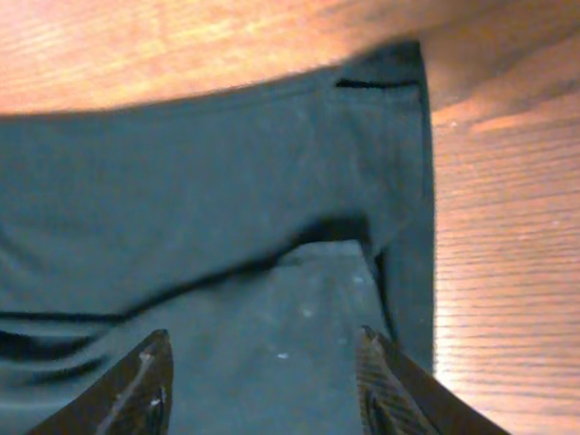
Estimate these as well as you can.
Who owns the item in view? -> The photo can't show who owns it, so I can't tell.
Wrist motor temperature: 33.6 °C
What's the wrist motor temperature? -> The wrist motor temperature reads 33.6 °C.
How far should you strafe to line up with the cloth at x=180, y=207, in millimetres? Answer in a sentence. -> The lateral move that lines the hand up with the cloth at x=180, y=207 is 54 mm left.
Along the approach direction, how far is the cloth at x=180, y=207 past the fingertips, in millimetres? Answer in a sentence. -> The fingertips would draw even with the cloth at x=180, y=207 after a forward move of 166 mm.
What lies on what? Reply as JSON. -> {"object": "dark teal cloth", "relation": "on", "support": "wooden surface"}
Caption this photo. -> A robot gripper over a folded dark teal cloth on a wooden surface.
